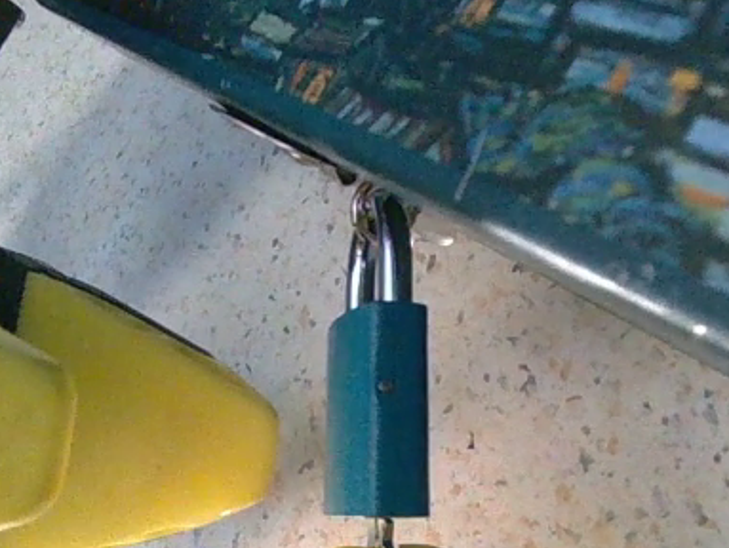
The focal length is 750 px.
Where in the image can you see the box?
[680,94]

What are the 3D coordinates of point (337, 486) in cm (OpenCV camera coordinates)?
(-0.3, 2.5, 8.7)

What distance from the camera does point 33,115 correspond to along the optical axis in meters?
0.360

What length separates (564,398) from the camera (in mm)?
126

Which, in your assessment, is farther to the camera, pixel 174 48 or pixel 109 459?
pixel 109 459

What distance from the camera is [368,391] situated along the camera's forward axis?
0.085 meters

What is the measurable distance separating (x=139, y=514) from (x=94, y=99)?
0.232 m

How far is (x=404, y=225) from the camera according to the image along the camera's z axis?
0.310 ft

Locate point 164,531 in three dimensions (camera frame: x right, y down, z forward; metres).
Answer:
(-0.033, 0.043, 0.123)

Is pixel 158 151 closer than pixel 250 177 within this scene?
No

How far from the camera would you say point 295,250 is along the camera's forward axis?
0.189 meters

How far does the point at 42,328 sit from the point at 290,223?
0.078m

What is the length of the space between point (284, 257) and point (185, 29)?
93 millimetres

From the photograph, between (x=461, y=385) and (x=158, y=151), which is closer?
(x=461, y=385)

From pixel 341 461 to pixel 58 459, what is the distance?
31 millimetres

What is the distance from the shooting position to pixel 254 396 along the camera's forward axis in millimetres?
127

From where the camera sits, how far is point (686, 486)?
0.108m

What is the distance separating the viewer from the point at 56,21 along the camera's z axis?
1.242 ft
